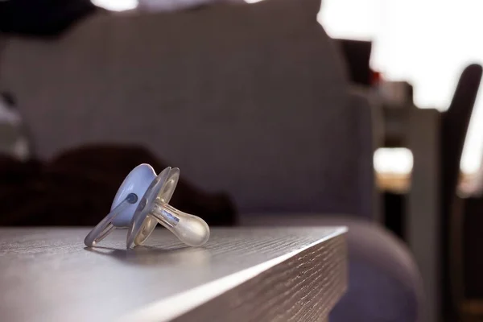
open gripper how much for the pacifier? Give it in centimeters. Round it. Tell me briefly.
Answer: Somewhere near 5 cm.
What's the depth to the pacifier? Give it in centimeters. Round it. Tell me briefly.
Answer: About 47 cm from the camera.
How far from the camera would you say the pacifier ring handle is? Give it in centimeters. Round it. Tell me briefly.
Answer: 49 cm.
